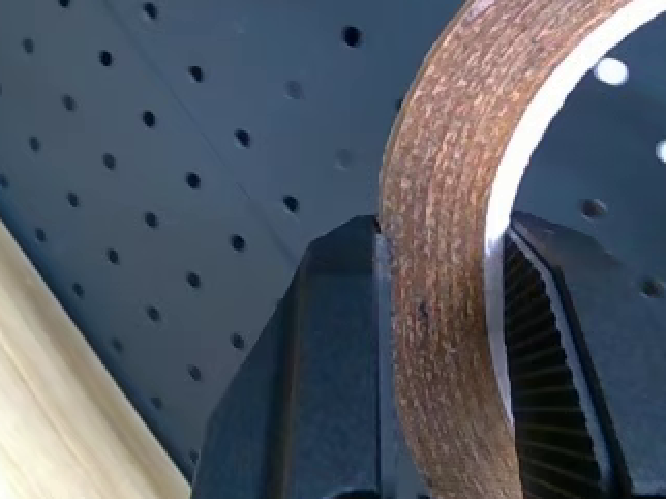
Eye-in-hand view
Question: Is the spot at pixel x=189, y=408 nearer the camera than the spot at pixel x=464, y=133, or is it the reverse? Answer in a sentence.
Answer: The nearer to the camera, of the spot at pixel x=189, y=408 and the spot at pixel x=464, y=133, is the spot at pixel x=464, y=133.

Question: Next, the distance between the spot at pixel x=464, y=133 and the spot at pixel x=243, y=487. Answer in a sentence.
Answer: The vector from the spot at pixel x=464, y=133 to the spot at pixel x=243, y=487 has a length of 2.0 inches.

Question: Quick one: depth of the spot at pixel x=356, y=23? Answer in a sentence.
Answer: The image puts the spot at pixel x=356, y=23 at a depth of 7.3 inches.

Question: Give me the direct distance from the spot at pixel x=238, y=150 to the spot at pixel x=607, y=301. Answer in a sentence.
Answer: The straight-line distance between the spot at pixel x=238, y=150 and the spot at pixel x=607, y=301 is 6.3 inches.

Question: Depth of the spot at pixel x=453, y=63 from the viewer? Answer in a sentence.
Answer: Along the camera's viewing axis, the spot at pixel x=453, y=63 is 3.8 inches out.

